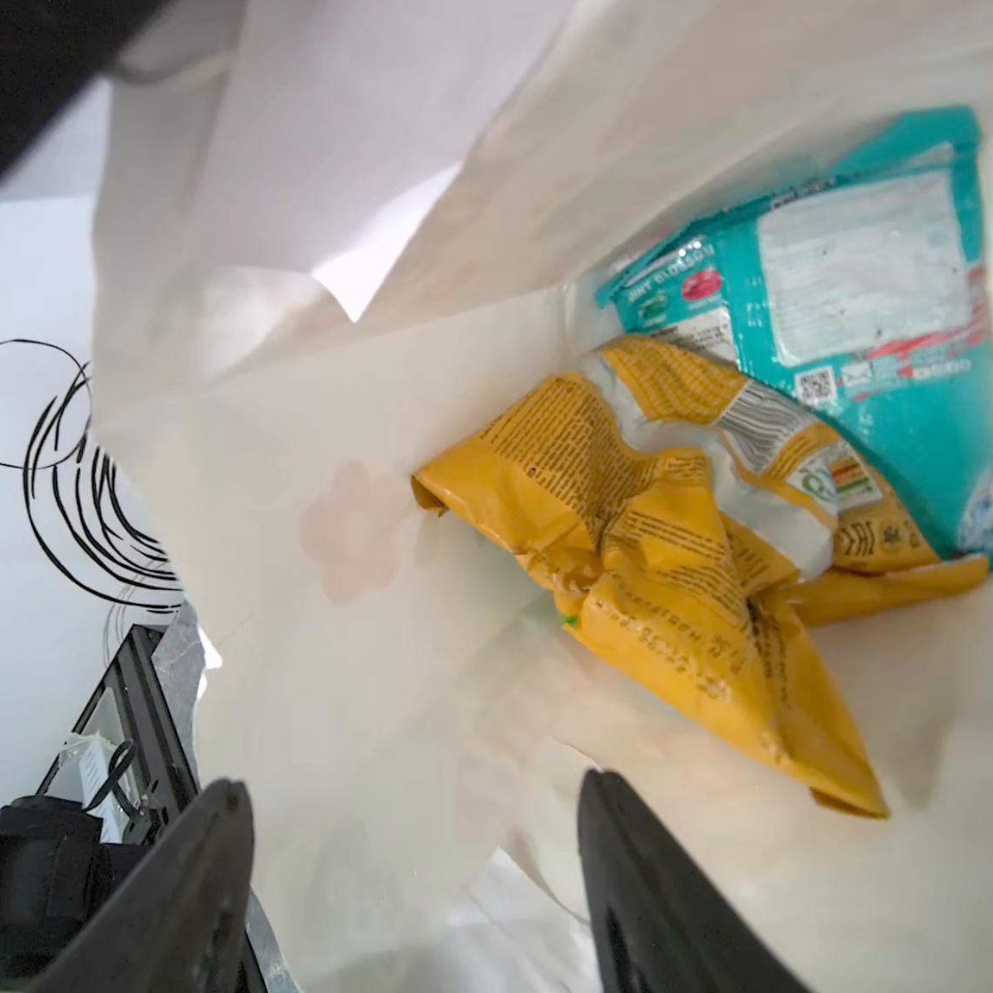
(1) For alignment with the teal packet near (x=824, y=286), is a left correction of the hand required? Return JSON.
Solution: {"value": false}
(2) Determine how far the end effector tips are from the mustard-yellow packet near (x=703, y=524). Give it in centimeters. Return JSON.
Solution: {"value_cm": 13.0}
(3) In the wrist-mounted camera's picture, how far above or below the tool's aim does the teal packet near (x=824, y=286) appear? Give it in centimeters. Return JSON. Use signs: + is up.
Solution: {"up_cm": 5.2}
